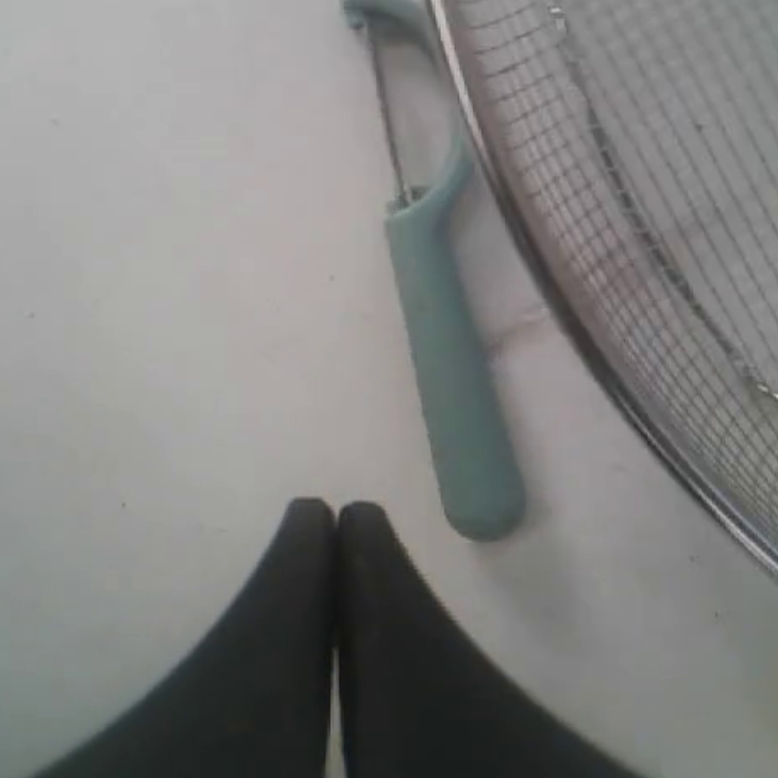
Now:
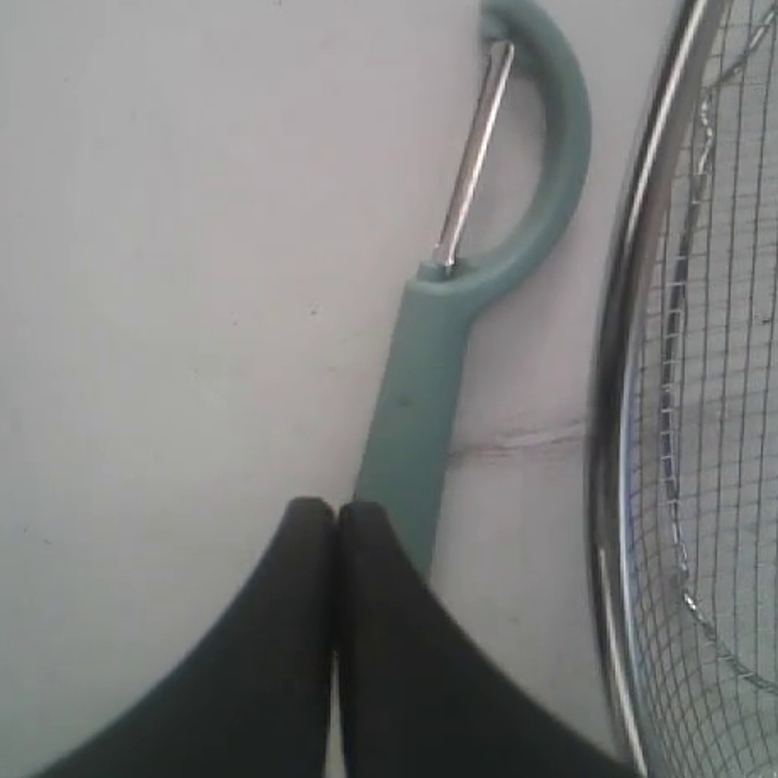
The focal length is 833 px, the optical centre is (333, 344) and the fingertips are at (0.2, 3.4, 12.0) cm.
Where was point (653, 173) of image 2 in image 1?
[457, 47]
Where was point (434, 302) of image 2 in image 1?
[405, 222]
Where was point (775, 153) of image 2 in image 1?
[620, 5]
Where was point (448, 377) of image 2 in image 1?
[443, 274]
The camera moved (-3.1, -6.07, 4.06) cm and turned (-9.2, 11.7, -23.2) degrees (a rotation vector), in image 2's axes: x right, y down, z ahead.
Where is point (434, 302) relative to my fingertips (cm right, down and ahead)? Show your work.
In image 1: (405, 222)
Lens distortion: small
Corrected for the turn = (405, 222) rotated by (9.2, -11.7, 23.2) degrees = (309, 90)
Disparity in y = 90 - 302 = -212 px
Pixels from centre = 90 - 344 = -254 px
Depth = (focal length * move down - pixels from centre * move ahead) / disparity = (833 * (-6.07) - (-254) * 4.06) / (-212) = (-5056.31 - (-1031.24)) / (-212) = -4025.07 / (-212) = 19.0 cm
Right of the camera = (x - centre x) * depth / focal length = (434 - 333) * 19.0 / 833 = 2.3 cm
Down from the camera = (y - centre y) * depth / focal length = (302 - 344) * 19.0 / 833 = -1.0 cm
Offset = (right, down, depth) - fingertips = (2.3, -1.0, 19.0) - (0.2, 3.4, 12.0) = (2.1, -4.4, 7.0) cm
Is that point where the fingertips would close? no
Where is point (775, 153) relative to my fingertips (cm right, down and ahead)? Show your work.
In image 1: (620, 5)
Lens distortion: small
Corrected for the turn = (620, 5) rotated by (9.2, -11.7, 23.2) degrees = (592, -19)
Disparity in x = 592 - 775 = -183 px
Pixels from centre = 592 - 333 = 259 px
Depth = (focal length * move right - pixels from centre * move ahead) / disparity = (833 * (-3.1) - 259 * 4.06) / (-183) = (-2582.3 - 1051.54) / (-183) = -3633.84 / (-183) = 19.9 cm
Right of the camera = (x - centre x) * depth / focal length = (775 - 333) * 19.9 / 833 = 10.6 cm
Down from the camera = (y - centre y) * depth / focal length = (153 - 344) * 19.9 / 833 = -4.6 cm
Offset = (right, down, depth) - fingertips = (10.6, -4.6, 19.9) - (0.2, 3.4, 12.0) = (10.4, -8.0, 7.9) cm
Is that point where the fingertips would close? no
